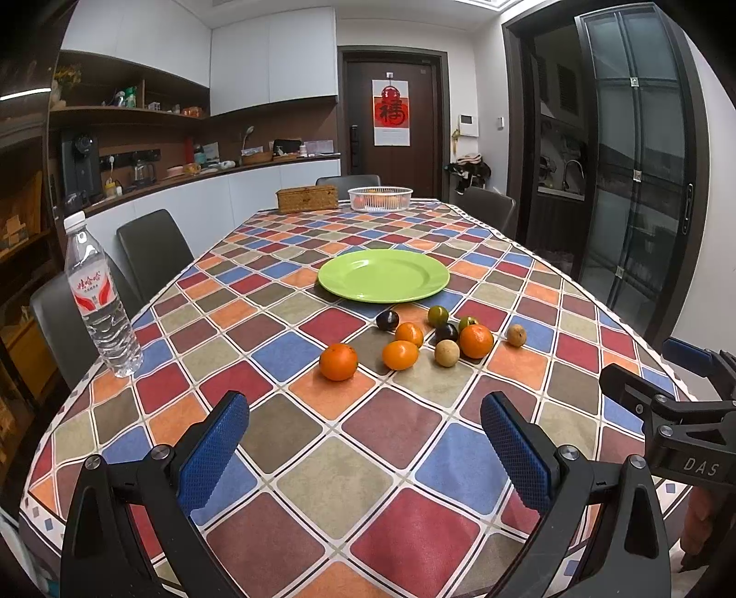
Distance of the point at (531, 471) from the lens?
Its depth is about 6.4 cm.
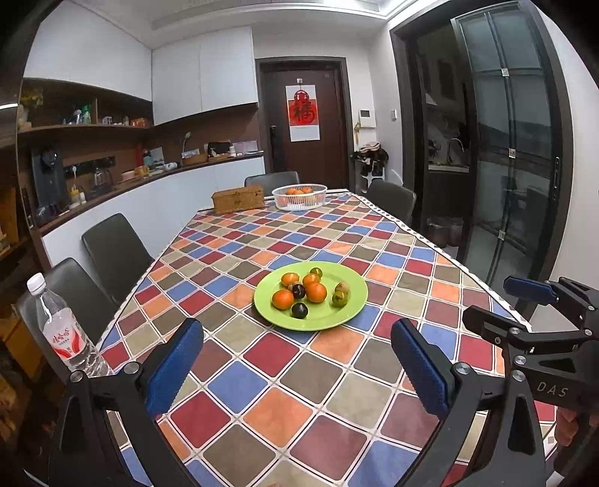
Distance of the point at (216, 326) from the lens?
Its depth is about 39.6 cm.
